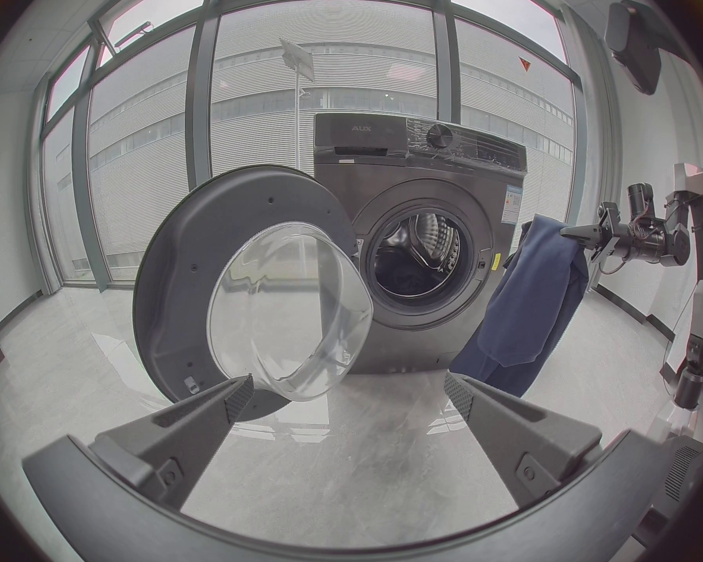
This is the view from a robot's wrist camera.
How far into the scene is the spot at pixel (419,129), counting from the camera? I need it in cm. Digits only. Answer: 38.7
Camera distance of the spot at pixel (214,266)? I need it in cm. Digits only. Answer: 19.9
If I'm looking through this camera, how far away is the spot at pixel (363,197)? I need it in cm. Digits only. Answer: 46.3
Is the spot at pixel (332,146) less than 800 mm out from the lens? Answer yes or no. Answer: yes
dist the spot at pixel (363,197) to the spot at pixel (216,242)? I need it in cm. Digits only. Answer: 35.6
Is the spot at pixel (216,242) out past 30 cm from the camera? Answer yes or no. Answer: no
